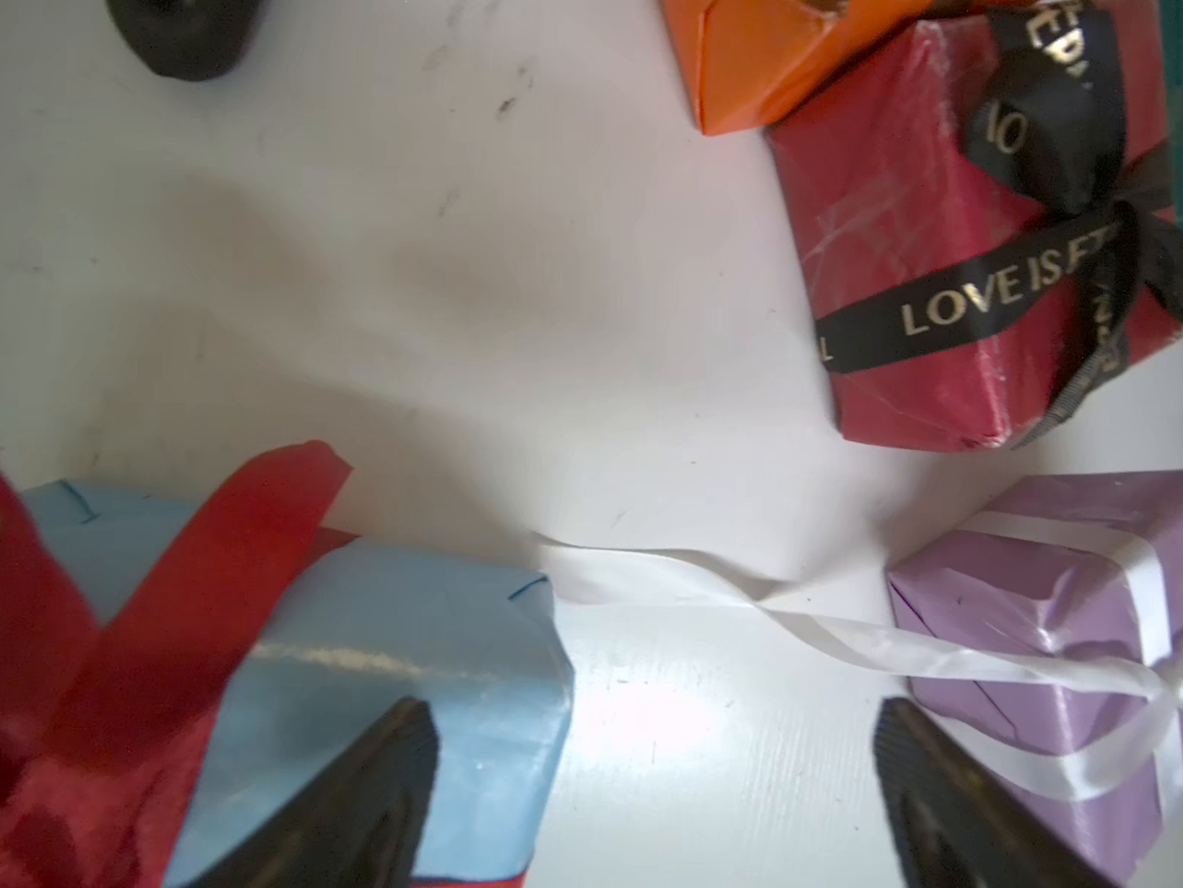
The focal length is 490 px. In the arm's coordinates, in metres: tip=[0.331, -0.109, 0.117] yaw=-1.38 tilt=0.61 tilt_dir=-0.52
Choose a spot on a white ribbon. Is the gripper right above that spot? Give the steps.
White ribbon: pixel (591, 575)
Spot straight below the gripper: (543, 580)
Offset right in the picture: about 0.019 m
Offset up in the picture: about -0.001 m
Picture right, in the arm's axes = (cos(yaw), sin(yaw)) = (cos(-1.38), sin(-1.38)) = (0.190, -0.982)
Picture up, in the arm's axes = (-sin(yaw), cos(yaw)) = (0.982, 0.190)
Move = offset right * picture right + offset up * picture up = 0.019 * (0.190, -0.982) + (-0.001) * (0.982, 0.190) = (0.003, -0.019) m
New position = tip + move = (0.331, -0.109) + (0.003, -0.019) = (0.334, -0.128) m
Distance to move = sqrt(0.003^2 + (-0.019)^2) = 0.019 m
Lined up (within 0.02 m)? 0.019 < 0.02, so yes
